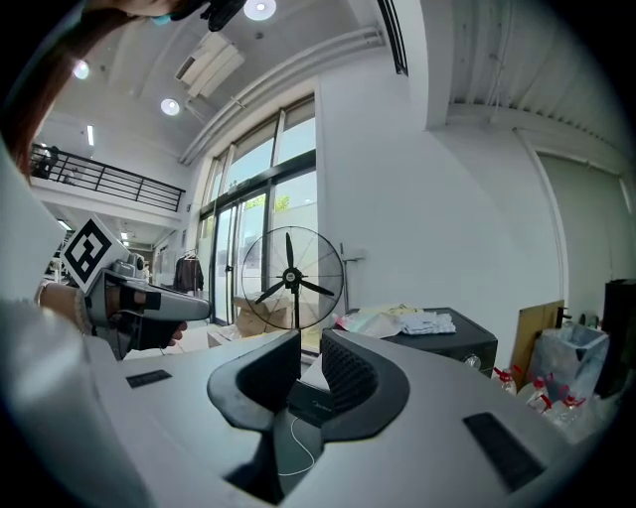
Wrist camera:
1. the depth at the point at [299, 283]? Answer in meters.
That's 1.094 meters.
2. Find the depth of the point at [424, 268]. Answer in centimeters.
Around 93.9 centimeters.
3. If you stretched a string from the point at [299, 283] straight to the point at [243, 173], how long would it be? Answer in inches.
106.1 inches or so.
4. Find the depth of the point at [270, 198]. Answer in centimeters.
Its depth is about 204.5 centimeters.
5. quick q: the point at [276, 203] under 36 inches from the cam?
No.
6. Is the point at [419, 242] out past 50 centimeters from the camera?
Yes.
